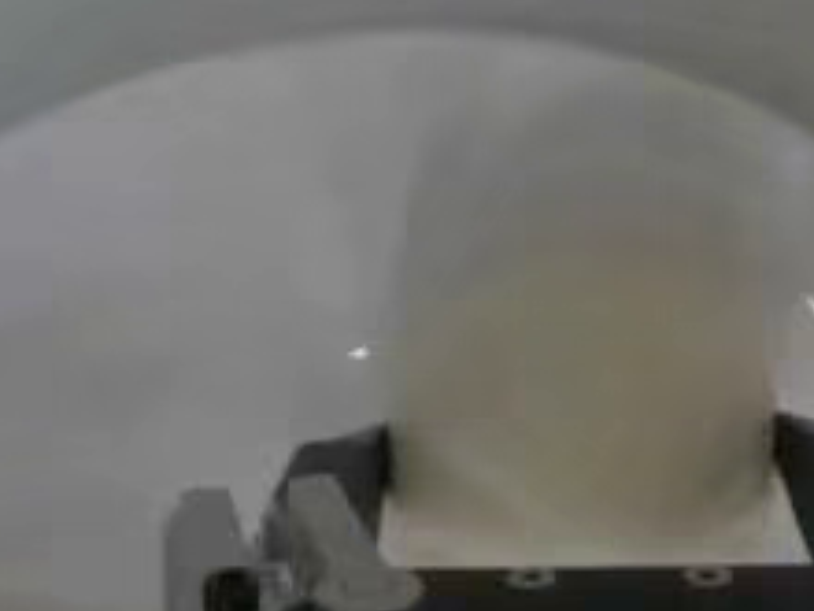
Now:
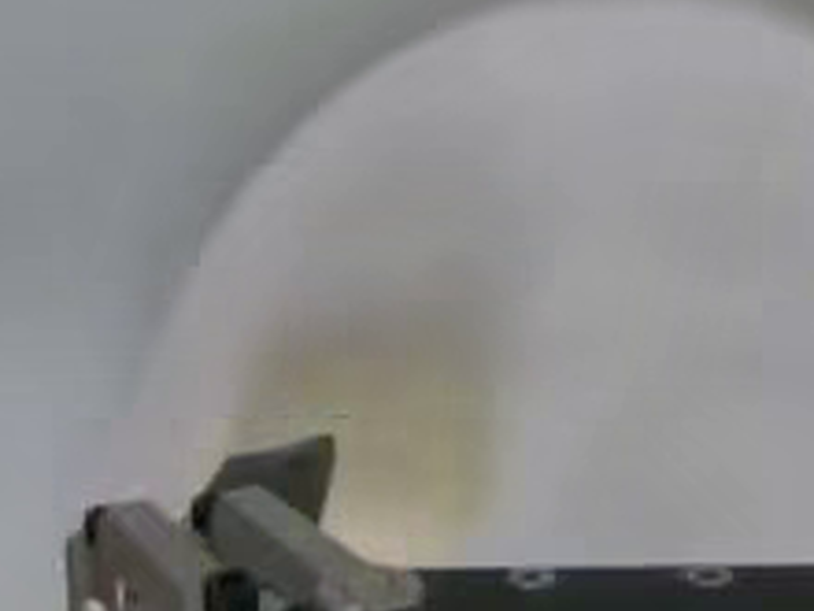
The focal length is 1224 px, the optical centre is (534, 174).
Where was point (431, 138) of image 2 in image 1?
[32, 305]
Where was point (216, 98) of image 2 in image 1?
out of view
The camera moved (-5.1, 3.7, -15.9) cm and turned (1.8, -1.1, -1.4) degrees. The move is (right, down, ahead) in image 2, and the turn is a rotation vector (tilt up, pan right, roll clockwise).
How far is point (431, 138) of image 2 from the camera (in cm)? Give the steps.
Same point in image 1: (32, 305)
Lens distortion: small
Without the rotation = (32, 305) rotated by (-1.8, 1.1, 1.4) degrees = (54, 331)
Parallax in x = 54 - 431 = -377 px
Pixels from centre = 54 - 534 = -480 px
Depth = (focal length * move right - pixels from centre * move ahead) / parallax = (1224 * (-5.1) - (-480) * (-15.9)) / (-377) = (-6242.4 - 7632) / (-377) = -13874.4 / (-377) = 36.8 cm
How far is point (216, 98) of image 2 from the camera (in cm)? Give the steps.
Same point in image 1: out of view, so can't triangulate
Depth ~ 36.7 cm
